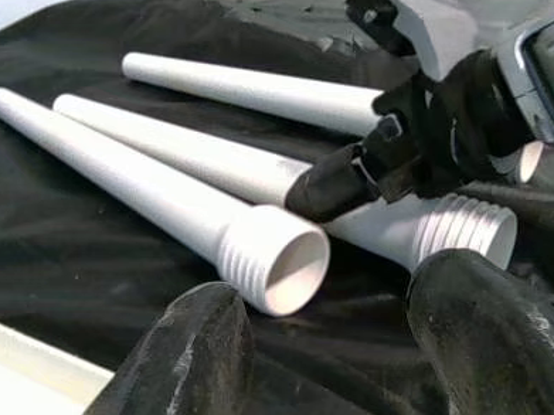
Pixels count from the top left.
more remote of the point at (315, 51) and the point at (383, 283) = point at (315, 51)
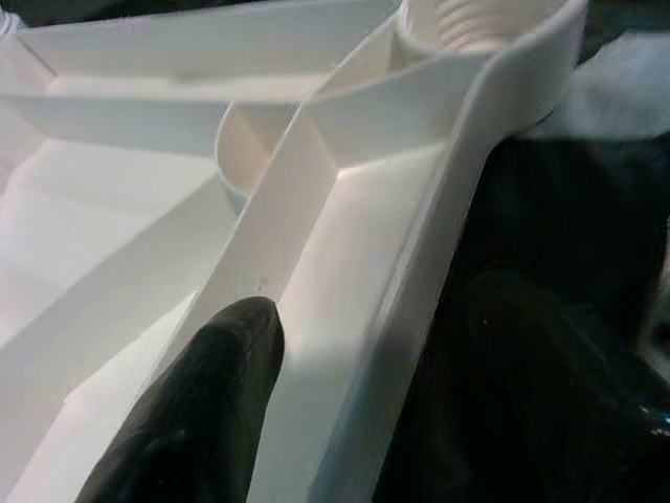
more remote of the point at (307, 113) and the point at (494, 308) = point at (307, 113)
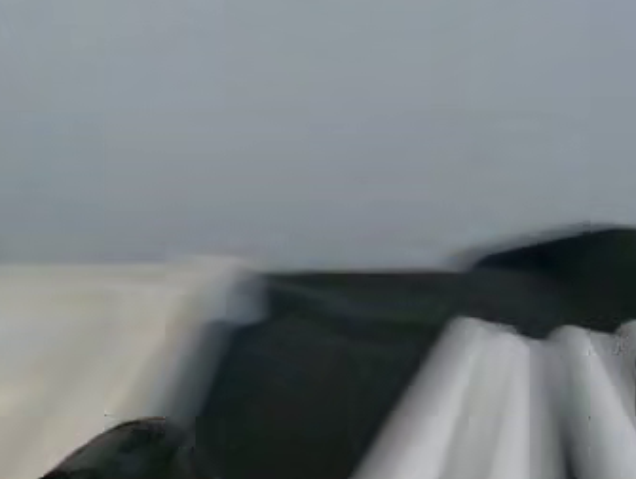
more remote of the point at (333, 344) and the point at (526, 415) = point at (333, 344)
